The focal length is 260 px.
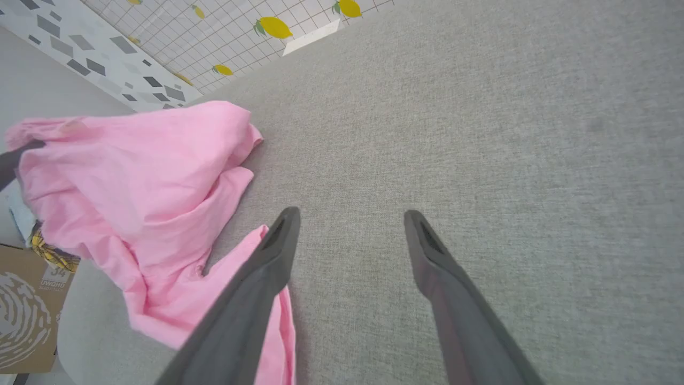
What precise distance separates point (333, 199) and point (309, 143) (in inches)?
2.70

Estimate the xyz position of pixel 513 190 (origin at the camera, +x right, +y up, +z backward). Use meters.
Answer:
(0.090, 0.001, -0.138)

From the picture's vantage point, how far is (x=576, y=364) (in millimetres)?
101

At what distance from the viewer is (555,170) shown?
0.132m

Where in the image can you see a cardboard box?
(26, 309)

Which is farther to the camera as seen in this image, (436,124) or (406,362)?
(436,124)

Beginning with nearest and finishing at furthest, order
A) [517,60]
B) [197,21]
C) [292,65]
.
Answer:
[517,60] < [292,65] < [197,21]

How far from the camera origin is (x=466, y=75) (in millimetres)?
185

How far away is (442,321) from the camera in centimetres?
7.0

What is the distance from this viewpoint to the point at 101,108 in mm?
1300

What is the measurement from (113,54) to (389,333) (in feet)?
4.809

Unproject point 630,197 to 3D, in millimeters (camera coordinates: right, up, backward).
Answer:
(128, -2, -112)

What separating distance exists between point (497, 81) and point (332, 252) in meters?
0.157

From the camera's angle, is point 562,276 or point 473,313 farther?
point 562,276

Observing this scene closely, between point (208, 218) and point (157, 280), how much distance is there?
0.070 m

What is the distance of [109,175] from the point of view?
21.8 centimetres

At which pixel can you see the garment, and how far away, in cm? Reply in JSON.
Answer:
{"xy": [134, 160], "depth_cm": 21.7}

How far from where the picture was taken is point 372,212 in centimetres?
17.6

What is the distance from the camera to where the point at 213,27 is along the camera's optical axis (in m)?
0.866
